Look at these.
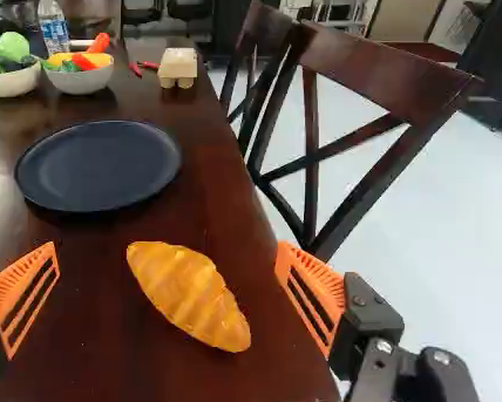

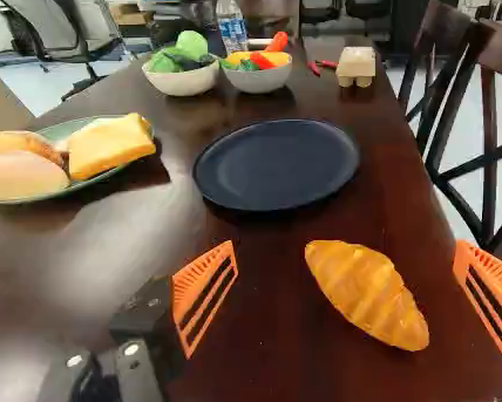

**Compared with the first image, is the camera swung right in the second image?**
No

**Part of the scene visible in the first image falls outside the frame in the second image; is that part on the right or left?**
Right

